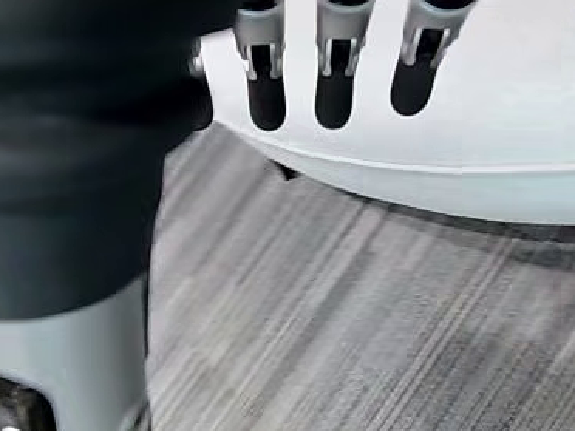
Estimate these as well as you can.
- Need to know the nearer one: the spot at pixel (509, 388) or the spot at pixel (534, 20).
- Between the spot at pixel (534, 20) and the spot at pixel (509, 388), the nearer to the camera turns out to be the spot at pixel (534, 20).
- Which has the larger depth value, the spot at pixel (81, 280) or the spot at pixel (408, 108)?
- Of the two, the spot at pixel (81, 280) and the spot at pixel (408, 108), the farther is the spot at pixel (408, 108).
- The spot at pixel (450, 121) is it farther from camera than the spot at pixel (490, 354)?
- Nope
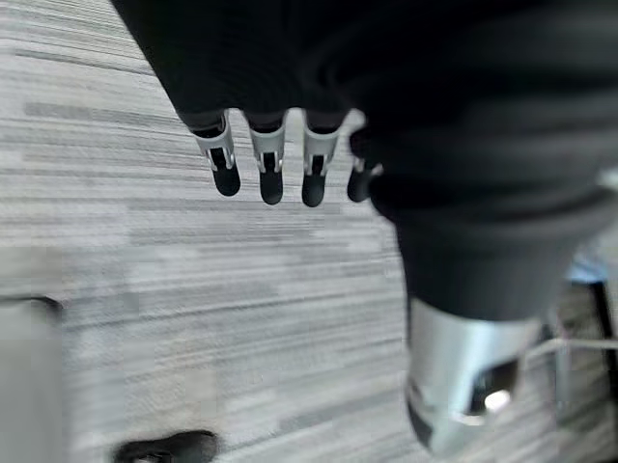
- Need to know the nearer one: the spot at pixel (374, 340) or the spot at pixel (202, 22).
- Between the spot at pixel (202, 22) and the spot at pixel (374, 340), the nearer to the camera turns out to be the spot at pixel (202, 22).
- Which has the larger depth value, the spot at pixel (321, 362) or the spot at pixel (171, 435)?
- Of the two, the spot at pixel (321, 362) and the spot at pixel (171, 435), the farther is the spot at pixel (321, 362).
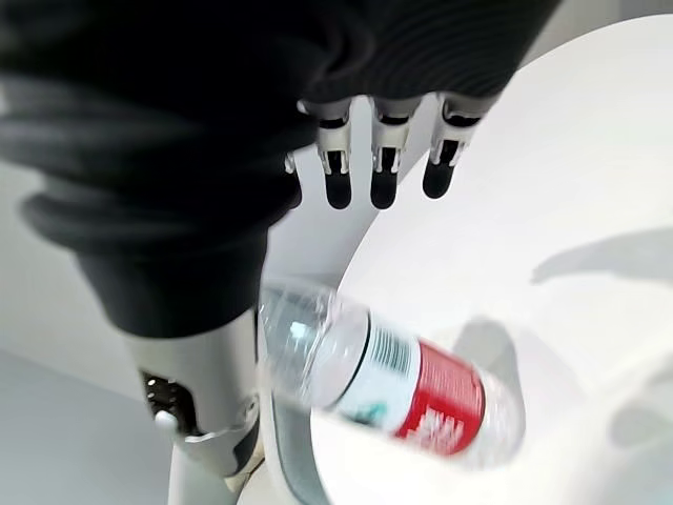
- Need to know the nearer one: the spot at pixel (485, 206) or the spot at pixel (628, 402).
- Between the spot at pixel (628, 402) and the spot at pixel (485, 206), the nearer to the camera turns out to be the spot at pixel (628, 402).
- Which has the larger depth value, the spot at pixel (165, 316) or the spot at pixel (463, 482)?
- Of the two, the spot at pixel (165, 316) and the spot at pixel (463, 482), the farther is the spot at pixel (463, 482).
